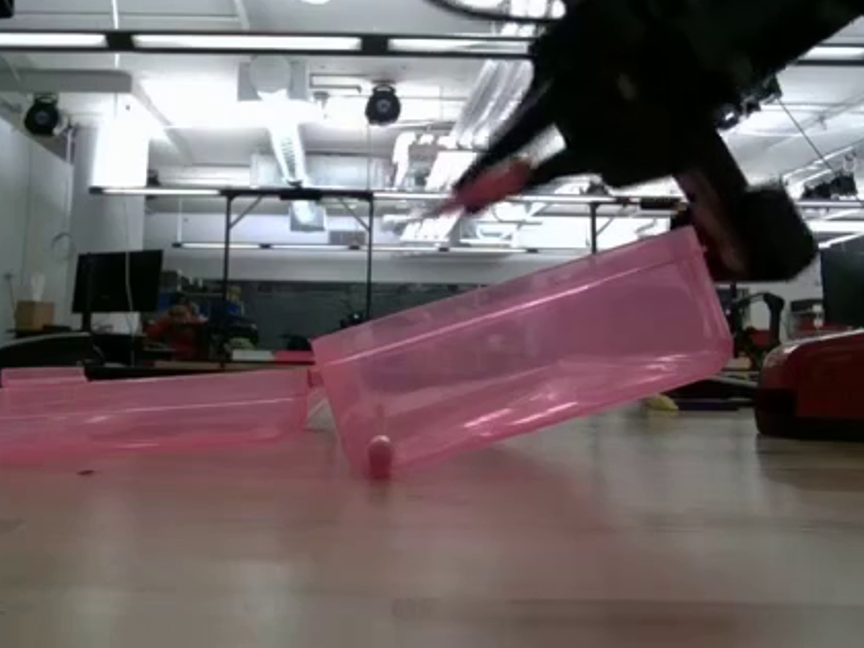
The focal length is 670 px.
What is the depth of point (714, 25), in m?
0.239
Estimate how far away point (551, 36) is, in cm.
26.5
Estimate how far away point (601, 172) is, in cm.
28.5
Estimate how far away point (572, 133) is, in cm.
33.9
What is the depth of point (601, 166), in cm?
24.5
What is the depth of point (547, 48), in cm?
27.2
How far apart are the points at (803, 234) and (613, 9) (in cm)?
10.7
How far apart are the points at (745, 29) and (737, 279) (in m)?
0.093
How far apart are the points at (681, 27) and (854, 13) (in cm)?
7.5
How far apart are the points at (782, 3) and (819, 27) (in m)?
0.017
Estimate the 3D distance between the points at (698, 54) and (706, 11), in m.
0.015
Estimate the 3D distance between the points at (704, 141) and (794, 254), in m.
0.052
